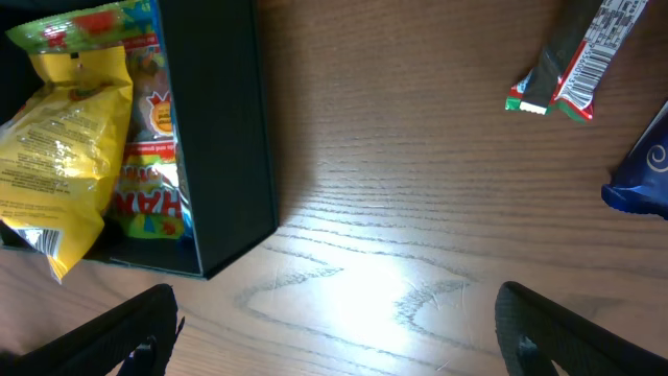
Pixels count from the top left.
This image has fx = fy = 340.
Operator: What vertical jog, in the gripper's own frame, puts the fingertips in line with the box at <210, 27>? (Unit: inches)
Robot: Up by 2.9 inches
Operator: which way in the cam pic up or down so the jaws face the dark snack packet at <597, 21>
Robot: Up
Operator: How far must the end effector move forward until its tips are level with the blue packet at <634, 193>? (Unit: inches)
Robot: About 2.9 inches
